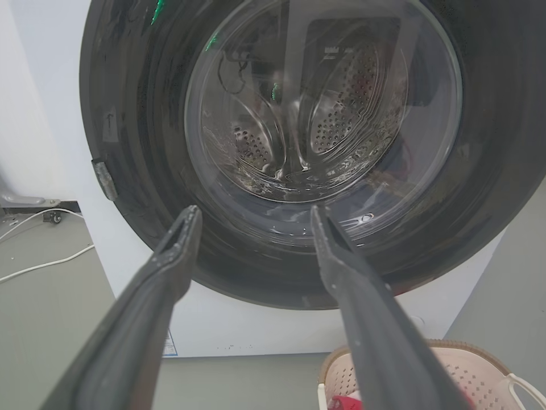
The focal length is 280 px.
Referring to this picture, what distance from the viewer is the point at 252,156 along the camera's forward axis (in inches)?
15.51

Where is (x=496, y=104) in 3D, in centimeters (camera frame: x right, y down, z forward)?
(23.3, -10.5, 28.4)

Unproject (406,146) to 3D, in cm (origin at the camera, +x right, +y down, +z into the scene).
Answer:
(17.5, -7.8, 36.5)

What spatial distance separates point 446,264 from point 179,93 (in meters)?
0.395

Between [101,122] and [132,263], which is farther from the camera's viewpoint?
[132,263]

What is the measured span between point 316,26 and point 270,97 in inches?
3.74

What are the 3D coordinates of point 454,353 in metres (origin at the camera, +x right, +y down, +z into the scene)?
(0.309, 0.252, 0.477)

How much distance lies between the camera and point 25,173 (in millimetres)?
919

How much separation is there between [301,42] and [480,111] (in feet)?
0.675

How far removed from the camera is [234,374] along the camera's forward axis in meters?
0.569

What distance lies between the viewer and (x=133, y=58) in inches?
9.75

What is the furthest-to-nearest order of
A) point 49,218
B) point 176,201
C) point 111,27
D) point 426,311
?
1. point 49,218
2. point 426,311
3. point 176,201
4. point 111,27

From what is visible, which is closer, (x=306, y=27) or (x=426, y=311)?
(x=306, y=27)

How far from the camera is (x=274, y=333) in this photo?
543 millimetres

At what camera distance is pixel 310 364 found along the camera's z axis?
58.2cm

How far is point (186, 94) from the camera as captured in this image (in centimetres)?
29.0

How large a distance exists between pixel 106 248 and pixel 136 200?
141 mm

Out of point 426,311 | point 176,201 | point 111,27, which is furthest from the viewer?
point 426,311

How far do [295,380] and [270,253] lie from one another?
32.4 centimetres

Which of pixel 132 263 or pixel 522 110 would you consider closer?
pixel 522 110

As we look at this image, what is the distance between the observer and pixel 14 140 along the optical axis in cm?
85.1

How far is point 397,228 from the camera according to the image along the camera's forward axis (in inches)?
15.03

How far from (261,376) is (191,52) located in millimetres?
583
